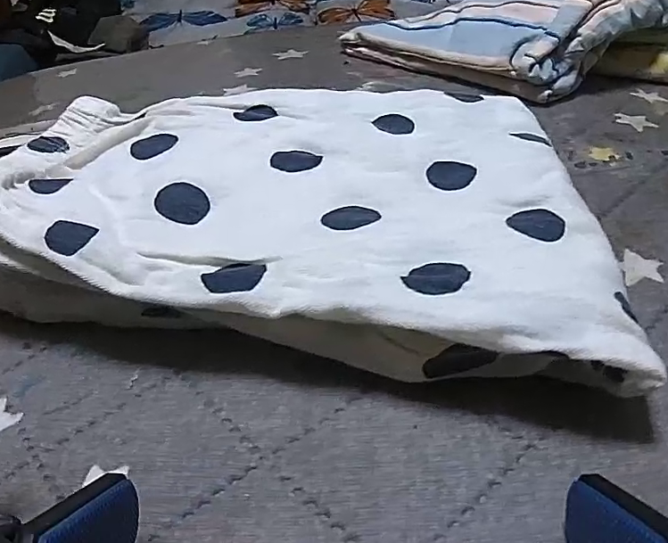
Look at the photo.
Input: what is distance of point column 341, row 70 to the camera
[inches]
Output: It's about 18.8 inches away.
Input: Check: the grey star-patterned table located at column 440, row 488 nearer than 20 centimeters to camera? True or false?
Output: true
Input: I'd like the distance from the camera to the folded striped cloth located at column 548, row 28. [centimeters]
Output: About 38.6 centimeters from the camera.
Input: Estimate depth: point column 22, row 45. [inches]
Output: Somewhere near 61.9 inches.
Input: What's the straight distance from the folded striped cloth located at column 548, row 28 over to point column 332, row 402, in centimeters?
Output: Looks like 30.4 centimeters.
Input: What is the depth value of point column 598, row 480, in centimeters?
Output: Point column 598, row 480 sits about 12.2 centimeters away.
